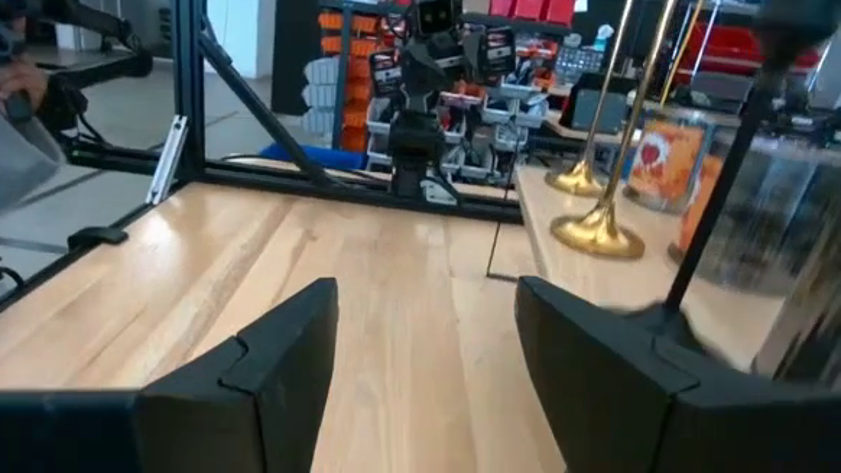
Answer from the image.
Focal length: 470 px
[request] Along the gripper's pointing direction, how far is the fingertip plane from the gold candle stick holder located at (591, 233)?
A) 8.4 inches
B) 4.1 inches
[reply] A)
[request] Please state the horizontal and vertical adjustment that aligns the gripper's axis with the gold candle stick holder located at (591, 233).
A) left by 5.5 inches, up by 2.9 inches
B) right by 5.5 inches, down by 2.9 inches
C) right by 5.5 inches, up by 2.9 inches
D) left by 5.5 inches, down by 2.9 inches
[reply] B)
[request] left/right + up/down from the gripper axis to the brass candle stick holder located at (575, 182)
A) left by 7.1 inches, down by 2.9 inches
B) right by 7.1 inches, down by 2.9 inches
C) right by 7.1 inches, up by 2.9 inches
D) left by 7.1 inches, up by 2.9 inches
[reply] B)
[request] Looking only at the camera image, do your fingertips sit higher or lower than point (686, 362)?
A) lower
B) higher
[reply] B)
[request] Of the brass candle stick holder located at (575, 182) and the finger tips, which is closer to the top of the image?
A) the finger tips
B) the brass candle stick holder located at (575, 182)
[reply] B)
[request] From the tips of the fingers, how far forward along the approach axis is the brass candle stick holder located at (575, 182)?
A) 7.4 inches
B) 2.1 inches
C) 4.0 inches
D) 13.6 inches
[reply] D)
